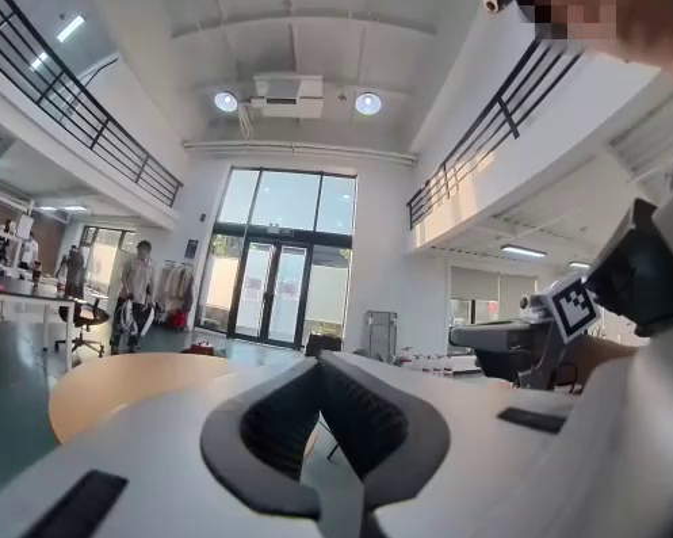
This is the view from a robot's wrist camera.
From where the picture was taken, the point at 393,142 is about 4.5 m away.
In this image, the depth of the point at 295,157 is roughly 4.5 m.
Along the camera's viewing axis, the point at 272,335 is 4.0 m out.
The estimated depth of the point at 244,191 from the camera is 4.5 m.
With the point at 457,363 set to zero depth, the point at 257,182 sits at 0.6 m.
